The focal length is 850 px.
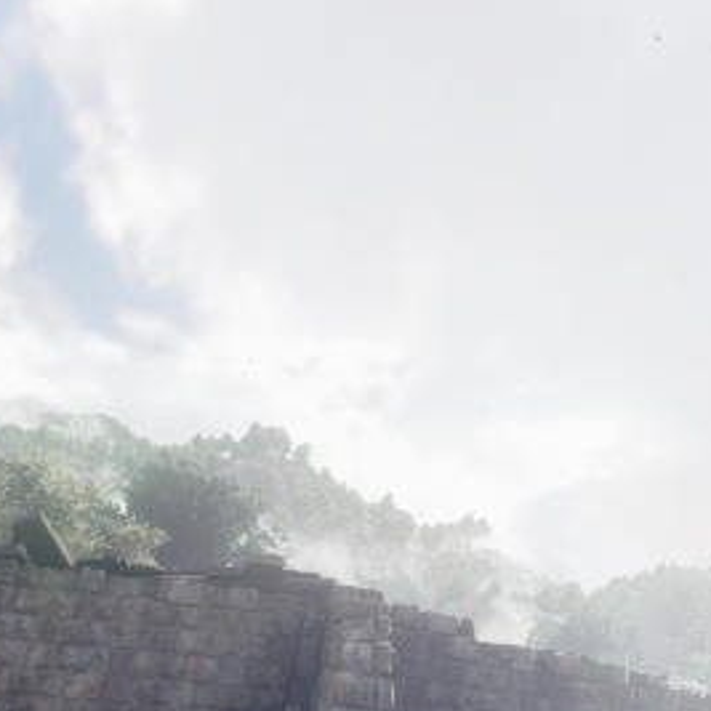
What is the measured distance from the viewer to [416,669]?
15047 mm

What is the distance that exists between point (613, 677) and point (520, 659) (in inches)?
76.5

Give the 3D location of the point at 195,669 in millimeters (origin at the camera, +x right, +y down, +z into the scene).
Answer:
(-2555, 5419, 14558)

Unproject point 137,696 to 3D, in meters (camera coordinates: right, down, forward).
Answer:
(-3.44, 5.72, 14.30)

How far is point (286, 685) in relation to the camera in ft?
48.1

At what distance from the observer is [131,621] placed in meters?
14.7

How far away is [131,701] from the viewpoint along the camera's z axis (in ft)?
46.8

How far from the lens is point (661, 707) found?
15447 millimetres

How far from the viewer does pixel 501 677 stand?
15.2 m

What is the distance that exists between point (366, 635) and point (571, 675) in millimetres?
5979

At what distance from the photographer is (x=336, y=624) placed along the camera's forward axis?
12571mm

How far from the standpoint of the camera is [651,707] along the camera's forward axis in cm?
1543

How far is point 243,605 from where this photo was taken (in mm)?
14964

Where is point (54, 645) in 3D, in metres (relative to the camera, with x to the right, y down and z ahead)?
(-4.74, 4.86, 14.43)
